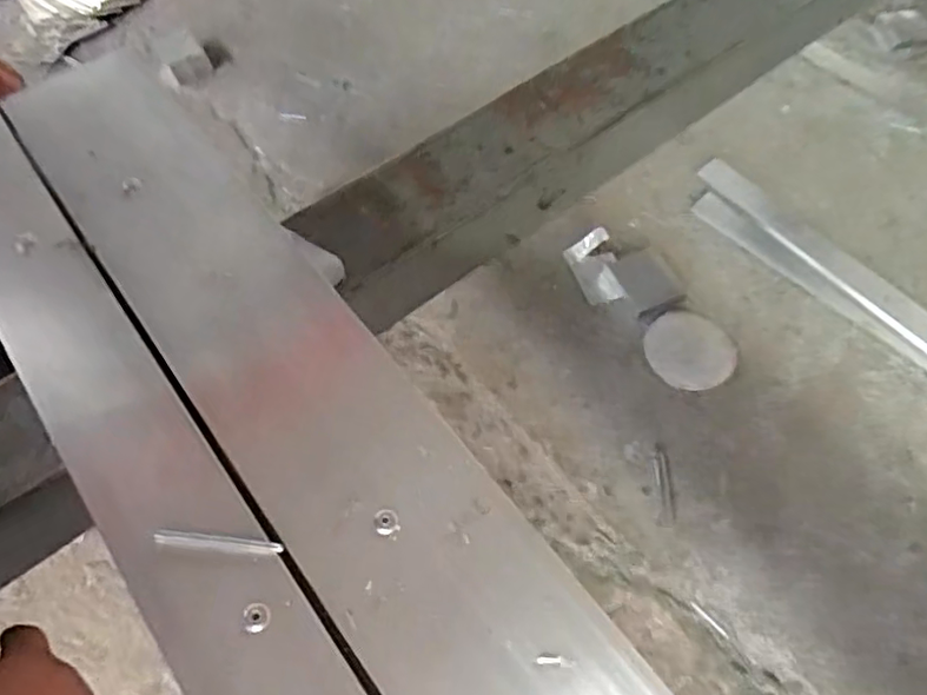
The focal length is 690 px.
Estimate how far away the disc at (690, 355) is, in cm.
90.7
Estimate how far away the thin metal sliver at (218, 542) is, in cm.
27.2
